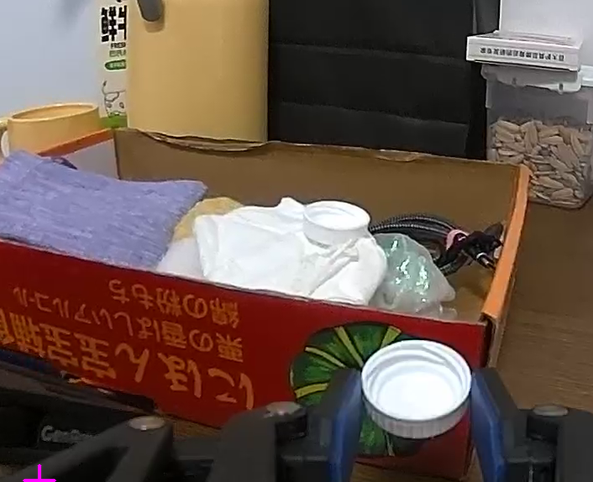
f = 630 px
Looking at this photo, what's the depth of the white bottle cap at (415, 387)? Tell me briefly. About 14.3 cm from the camera.
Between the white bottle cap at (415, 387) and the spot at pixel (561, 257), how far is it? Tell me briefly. Around 32.3 cm.
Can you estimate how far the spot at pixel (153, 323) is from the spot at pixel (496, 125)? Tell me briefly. About 40.5 cm, straight-line.
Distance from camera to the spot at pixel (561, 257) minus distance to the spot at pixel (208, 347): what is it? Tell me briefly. The gap is 18.9 cm.
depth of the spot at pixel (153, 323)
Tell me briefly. Roughly 23.9 cm.
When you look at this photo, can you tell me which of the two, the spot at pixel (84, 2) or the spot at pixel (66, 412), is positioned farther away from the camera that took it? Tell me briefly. The spot at pixel (84, 2), by depth.
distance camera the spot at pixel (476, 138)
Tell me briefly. The depth is 57.0 cm.
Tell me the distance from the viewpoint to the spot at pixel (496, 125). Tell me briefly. It's about 53.8 cm away.
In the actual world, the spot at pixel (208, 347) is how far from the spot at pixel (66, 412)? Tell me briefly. roughly 8.0 cm
